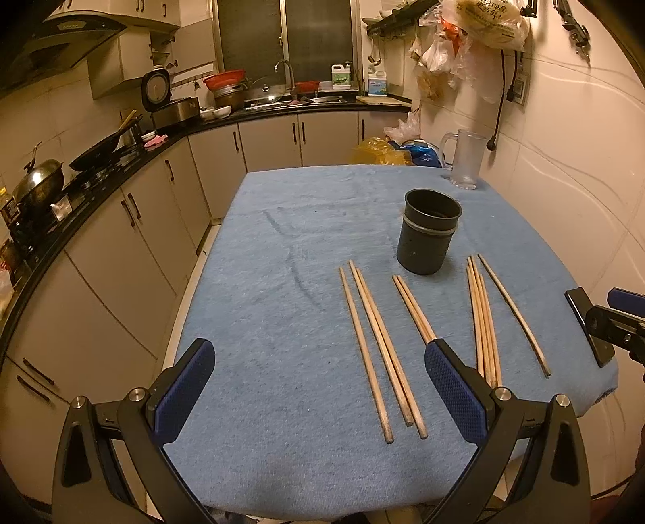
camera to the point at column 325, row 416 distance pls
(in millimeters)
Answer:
208
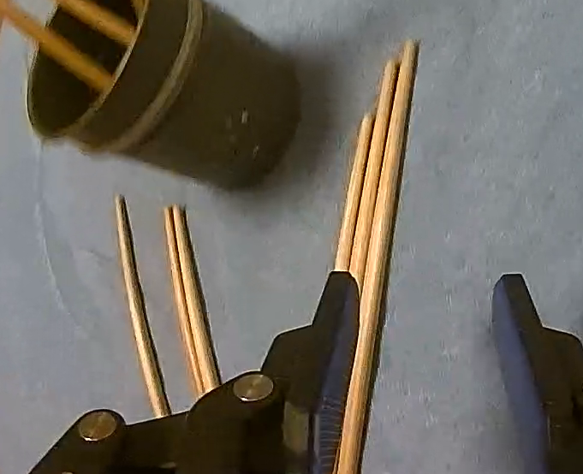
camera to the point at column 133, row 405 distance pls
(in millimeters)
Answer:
282
